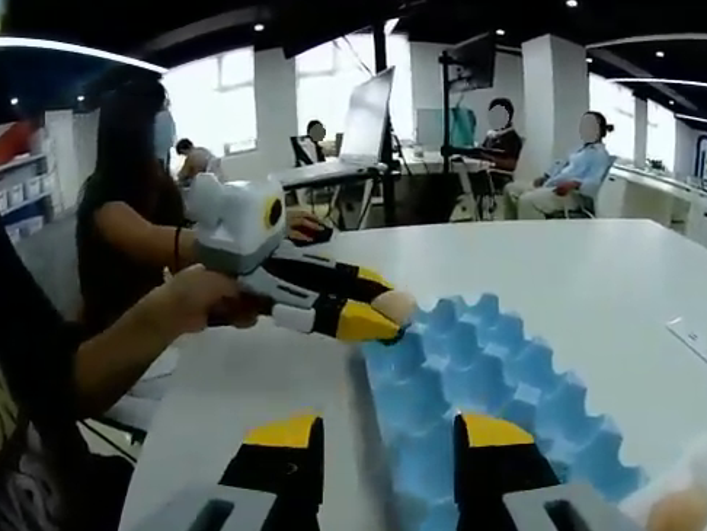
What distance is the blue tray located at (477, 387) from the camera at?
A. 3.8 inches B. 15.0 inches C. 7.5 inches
C. 7.5 inches
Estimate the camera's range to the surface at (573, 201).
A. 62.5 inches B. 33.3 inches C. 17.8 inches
A. 62.5 inches
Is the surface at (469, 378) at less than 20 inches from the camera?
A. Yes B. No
A. Yes
